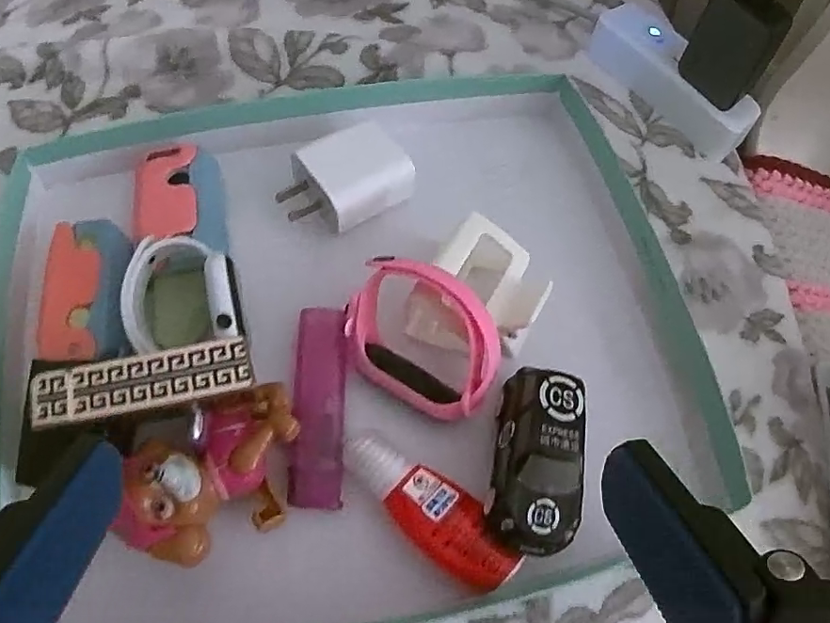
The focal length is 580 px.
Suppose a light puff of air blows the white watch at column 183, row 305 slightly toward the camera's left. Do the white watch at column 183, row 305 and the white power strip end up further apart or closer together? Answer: further apart
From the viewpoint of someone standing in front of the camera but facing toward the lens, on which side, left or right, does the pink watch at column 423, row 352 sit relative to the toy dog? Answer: left
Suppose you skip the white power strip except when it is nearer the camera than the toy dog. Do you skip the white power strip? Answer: yes
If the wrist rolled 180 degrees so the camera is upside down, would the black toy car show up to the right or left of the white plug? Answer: left
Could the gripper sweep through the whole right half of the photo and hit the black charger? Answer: yes
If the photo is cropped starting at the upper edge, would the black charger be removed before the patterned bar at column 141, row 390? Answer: yes
